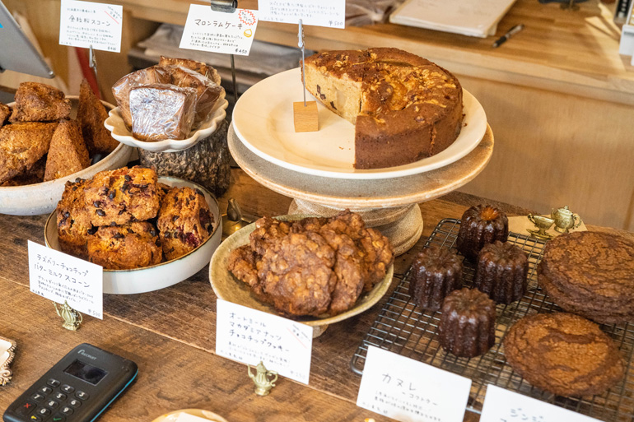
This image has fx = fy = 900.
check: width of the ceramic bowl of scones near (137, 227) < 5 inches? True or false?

False

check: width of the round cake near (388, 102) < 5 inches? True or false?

False

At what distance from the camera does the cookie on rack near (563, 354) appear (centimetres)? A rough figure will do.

Roughly 82 centimetres from the viewpoint.

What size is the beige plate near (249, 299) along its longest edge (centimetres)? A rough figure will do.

About 17 centimetres, I think.

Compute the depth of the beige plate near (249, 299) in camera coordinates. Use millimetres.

Its depth is about 893 millimetres.

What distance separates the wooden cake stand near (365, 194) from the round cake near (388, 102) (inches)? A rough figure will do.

About 7 inches, straight-line.

